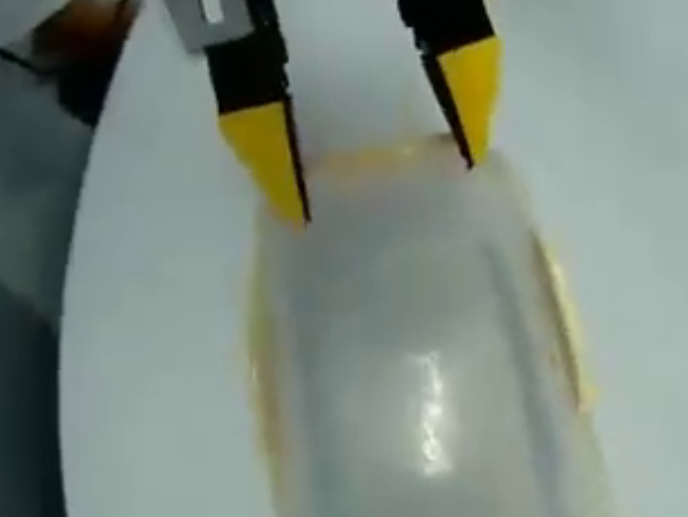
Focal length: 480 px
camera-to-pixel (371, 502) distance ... 20 cm
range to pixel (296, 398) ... 23 cm
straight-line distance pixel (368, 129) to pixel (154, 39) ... 28 cm
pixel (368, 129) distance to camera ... 30 cm
